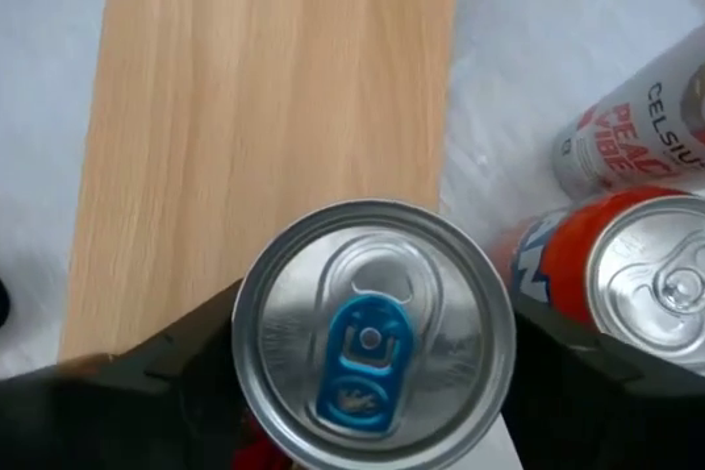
> From the camera's view, can you rule out the white can at 646,115 being to the left of the silver-topped can at 372,335?
Yes.
> Trading the positions of the white can at 646,115 and the silver-topped can at 372,335, which of them, the white can at 646,115 or the silver-topped can at 372,335, moves to the right?
The silver-topped can.
